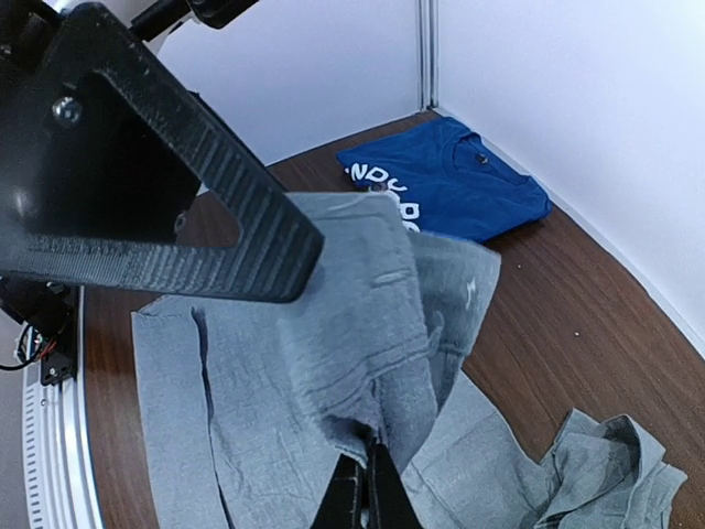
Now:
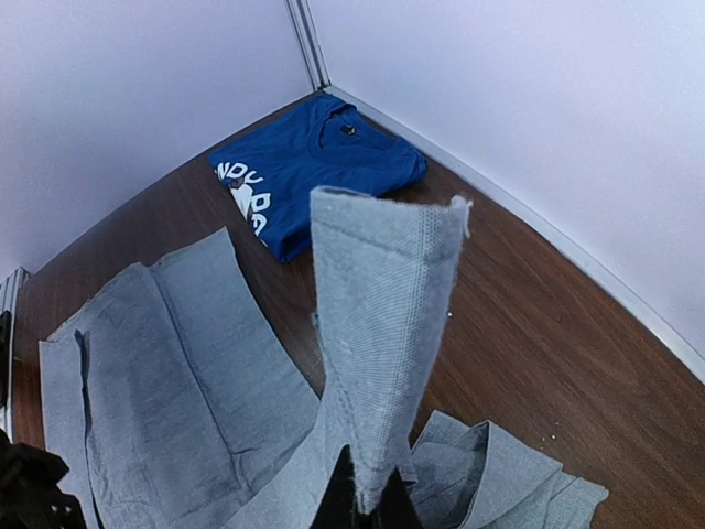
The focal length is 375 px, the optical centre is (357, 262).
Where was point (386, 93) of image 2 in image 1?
[507, 129]
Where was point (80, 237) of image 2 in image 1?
hidden
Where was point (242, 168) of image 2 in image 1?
[383, 173]
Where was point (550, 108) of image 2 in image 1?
[666, 183]
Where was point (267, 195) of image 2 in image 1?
[415, 205]
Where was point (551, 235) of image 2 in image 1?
[641, 280]
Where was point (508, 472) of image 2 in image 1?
[648, 447]
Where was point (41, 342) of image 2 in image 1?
[134, 313]
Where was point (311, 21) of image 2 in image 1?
[437, 44]
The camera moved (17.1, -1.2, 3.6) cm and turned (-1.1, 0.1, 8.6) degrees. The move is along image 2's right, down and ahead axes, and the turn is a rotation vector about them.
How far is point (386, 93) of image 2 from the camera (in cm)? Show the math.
Same point in image 1: (507, 129)
Lens distortion: too large to triangulate
Depth by eye ≈ 53.1 cm
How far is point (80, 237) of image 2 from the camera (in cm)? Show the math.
Same point in image 1: hidden, so can't triangulate
Depth by eye ≈ 53.9 cm
